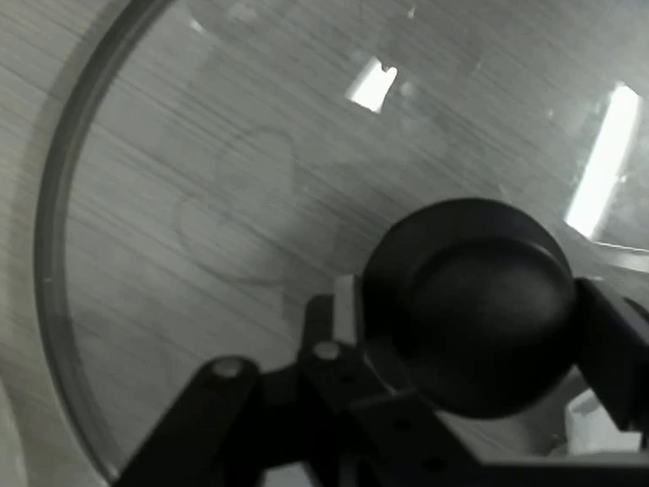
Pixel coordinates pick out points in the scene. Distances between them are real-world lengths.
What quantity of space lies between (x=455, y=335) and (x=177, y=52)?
0.115m

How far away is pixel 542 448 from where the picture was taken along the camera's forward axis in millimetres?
209

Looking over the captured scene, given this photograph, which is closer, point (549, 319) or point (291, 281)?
point (549, 319)

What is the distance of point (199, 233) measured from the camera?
196 millimetres

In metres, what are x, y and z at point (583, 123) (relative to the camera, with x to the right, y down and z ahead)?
(0.081, -0.038, 0.192)

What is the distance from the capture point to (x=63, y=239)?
195 mm

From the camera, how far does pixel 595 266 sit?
0.200m

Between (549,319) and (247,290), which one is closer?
(549,319)

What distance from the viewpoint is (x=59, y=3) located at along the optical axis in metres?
0.184

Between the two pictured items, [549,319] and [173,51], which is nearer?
[549,319]

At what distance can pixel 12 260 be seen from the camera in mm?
196

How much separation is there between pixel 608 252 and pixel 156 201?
14.5cm

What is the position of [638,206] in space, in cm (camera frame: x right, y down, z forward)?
(10.1, -1.2, 19.7)

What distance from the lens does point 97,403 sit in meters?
0.205

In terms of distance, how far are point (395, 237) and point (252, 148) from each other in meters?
0.057

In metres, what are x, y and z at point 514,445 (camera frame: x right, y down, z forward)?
(0.065, 0.069, 0.209)

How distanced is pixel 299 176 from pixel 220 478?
114 millimetres

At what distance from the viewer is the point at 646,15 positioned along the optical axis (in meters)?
0.187

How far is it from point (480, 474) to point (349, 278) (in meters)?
0.080

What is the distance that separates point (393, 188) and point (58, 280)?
0.353ft

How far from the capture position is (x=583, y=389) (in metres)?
0.204
